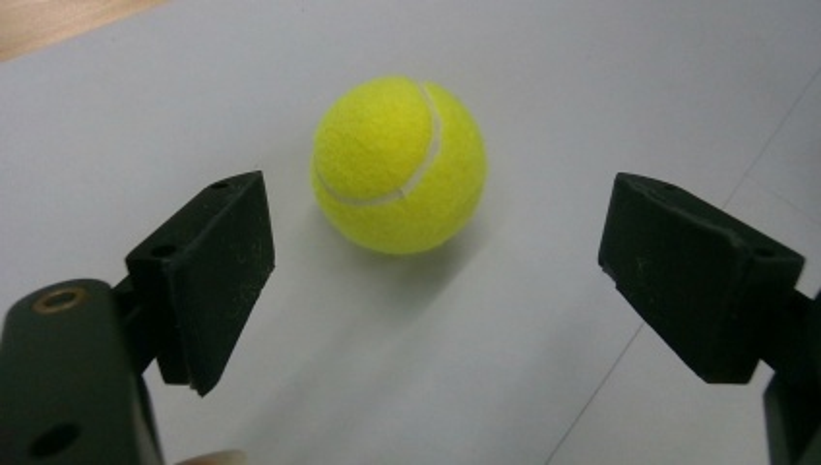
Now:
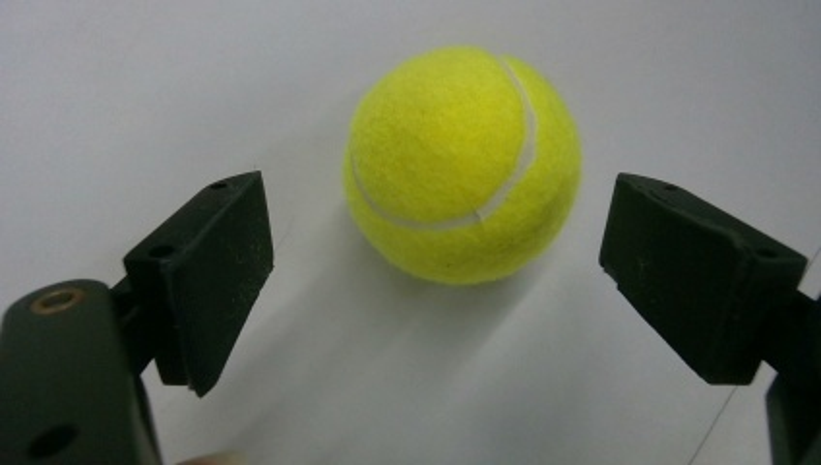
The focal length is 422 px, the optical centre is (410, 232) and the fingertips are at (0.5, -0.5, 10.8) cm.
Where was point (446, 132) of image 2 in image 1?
[375, 134]
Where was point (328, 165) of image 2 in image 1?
[304, 174]
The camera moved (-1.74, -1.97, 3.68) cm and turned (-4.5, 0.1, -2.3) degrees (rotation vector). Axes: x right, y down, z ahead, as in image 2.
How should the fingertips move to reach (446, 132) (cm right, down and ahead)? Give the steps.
Same point in image 1: (375, 134)
Lens distortion: small
Without the rotation = (375, 134) rotated by (4.5, -0.1, 2.3) degrees = (378, 97)
Shift in x = 378 - 446 = -68 px
Pixels from centre = 378 - 410 = -32 px
Depth = (focal length * move right - pixels from centre * move ahead) / shift = (422 * (-1.74) - (-32) * 3.68) / (-68) = (-734.28 - (-117.76)) / (-68) = -616.52 / (-68) = 9.1 cm
Right of the camera = (x - centre x) * depth / focal length = (446 - 410) * 9.1 / 422 = 0.8 cm
Down from the camera = (y - centre y) * depth / focal length = (132 - 232) * 9.1 / 422 = -2.2 cm
From the fingertips = (right, down, depth) - fingertips = (0.8, -2.2, 9.1) - (0.5, -0.5, 10.8) = (0.3, -1.7, -1.7) cm
Would the fingertips close on that exact spot? no
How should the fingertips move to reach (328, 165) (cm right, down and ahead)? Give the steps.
Same point in image 1: (304, 174)
Lens distortion: small
Without the rotation = (304, 174) rotated by (4.5, -0.1, 2.3) degrees = (305, 135)
Shift in y = 135 - 165 = -30 px
Pixels from centre = 135 - 232 = -97 px
Depth = (focal length * move down - pixels from centre * move ahead) / shift = (422 * (-1.97) - (-97) * 3.68) / (-30) = (-831.34 - (-356.96)) / (-30) = -474.38 / (-30) = 15.8 cm
Right of the camera = (x - centre x) * depth / focal length = (328 - 410) * 15.8 / 422 = -3.1 cm
Down from the camera = (y - centre y) * depth / focal length = (165 - 232) * 15.8 / 422 = -2.5 cm
From the fingertips = (right, down, depth) - fingertips = (-3.1, -2.5, 15.8) - (0.5, -0.5, 10.8) = (-3.6, -2.0, 5.0) cm
Would the fingertips close on that exact spot? no
